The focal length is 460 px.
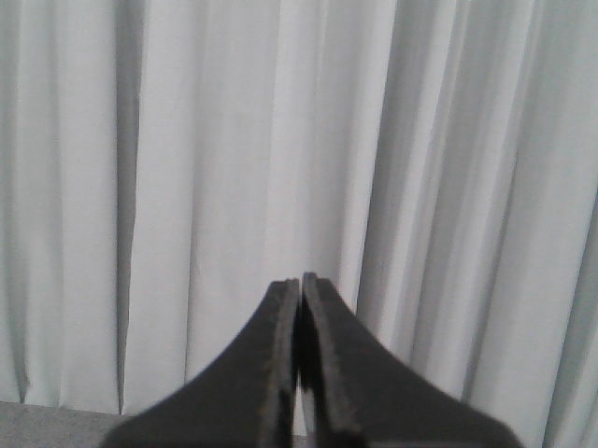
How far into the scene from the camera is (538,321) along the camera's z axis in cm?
68.5

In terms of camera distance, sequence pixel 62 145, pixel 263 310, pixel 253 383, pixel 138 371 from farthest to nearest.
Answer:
pixel 138 371, pixel 62 145, pixel 263 310, pixel 253 383

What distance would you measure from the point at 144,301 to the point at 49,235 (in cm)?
16.0

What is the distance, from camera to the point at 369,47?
24.50 inches

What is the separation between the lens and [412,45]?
64.2 cm

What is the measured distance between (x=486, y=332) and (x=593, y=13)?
0.488 meters

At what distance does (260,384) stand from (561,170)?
0.712m

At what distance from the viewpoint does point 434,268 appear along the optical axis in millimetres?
699

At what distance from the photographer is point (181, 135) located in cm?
60.5

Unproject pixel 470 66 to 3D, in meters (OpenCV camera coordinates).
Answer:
(0.234, -0.187, 0.633)

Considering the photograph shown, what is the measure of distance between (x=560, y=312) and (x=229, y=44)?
60.6cm

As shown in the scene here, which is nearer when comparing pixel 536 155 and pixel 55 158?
pixel 55 158

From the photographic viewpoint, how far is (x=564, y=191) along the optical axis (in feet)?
2.183

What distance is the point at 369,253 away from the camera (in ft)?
2.289

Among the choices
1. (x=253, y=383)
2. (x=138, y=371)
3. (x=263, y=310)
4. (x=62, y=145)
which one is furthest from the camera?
(x=138, y=371)

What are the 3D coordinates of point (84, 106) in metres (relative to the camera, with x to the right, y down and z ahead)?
(-0.276, -0.124, 0.593)

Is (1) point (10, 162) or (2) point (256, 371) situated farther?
(1) point (10, 162)

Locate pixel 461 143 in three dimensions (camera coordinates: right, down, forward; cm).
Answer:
(23.1, -8.6, 65.9)

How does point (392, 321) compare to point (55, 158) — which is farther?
point (392, 321)

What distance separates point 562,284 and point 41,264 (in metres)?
0.742

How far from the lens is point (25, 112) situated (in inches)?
24.27

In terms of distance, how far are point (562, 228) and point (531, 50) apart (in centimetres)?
25.5

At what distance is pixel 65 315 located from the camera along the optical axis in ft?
2.084
